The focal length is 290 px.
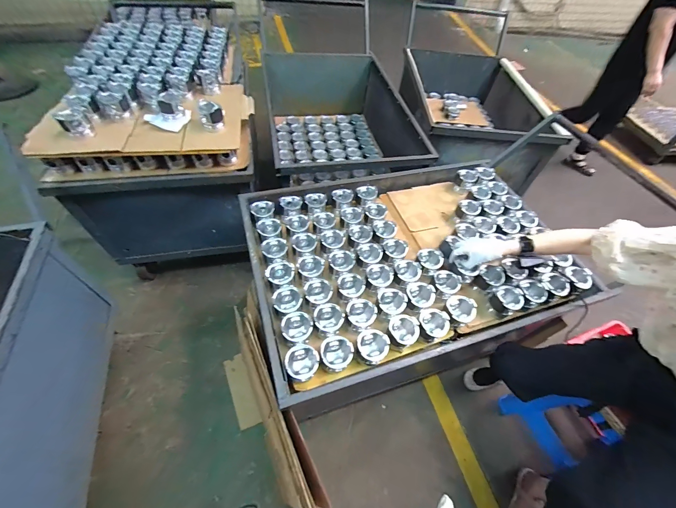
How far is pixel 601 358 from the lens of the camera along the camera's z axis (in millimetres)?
902

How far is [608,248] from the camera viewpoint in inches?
30.48

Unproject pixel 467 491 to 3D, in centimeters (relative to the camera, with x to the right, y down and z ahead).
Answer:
(52.3, 95.7, 115.8)

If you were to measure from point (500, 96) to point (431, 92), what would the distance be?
51.3cm

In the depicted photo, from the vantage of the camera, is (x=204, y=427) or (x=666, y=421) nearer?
(x=666, y=421)

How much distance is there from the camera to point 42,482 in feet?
2.357

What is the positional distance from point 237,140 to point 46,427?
3.457 ft

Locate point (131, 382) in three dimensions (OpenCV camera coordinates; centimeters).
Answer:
(-87.2, 54.1, 121.4)

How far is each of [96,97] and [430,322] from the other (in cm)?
135.6

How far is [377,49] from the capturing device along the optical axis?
2.183m

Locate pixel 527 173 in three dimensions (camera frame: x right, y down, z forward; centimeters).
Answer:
(110.0, -46.4, 166.5)

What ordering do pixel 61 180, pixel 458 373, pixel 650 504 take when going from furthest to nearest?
1. pixel 458 373
2. pixel 61 180
3. pixel 650 504

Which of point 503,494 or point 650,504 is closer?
point 650,504

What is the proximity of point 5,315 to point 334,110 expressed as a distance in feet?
7.011

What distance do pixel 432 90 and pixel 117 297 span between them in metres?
2.545

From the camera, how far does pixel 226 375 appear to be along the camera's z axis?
1297 millimetres

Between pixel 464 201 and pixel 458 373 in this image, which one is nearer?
pixel 464 201

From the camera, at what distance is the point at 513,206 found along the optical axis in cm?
115.2

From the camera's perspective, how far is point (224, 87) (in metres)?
1.259

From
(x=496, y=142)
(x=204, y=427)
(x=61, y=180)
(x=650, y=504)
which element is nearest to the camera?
(x=650, y=504)

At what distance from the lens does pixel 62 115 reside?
92.5cm

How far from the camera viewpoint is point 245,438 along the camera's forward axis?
1153mm

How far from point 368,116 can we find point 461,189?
4.064ft
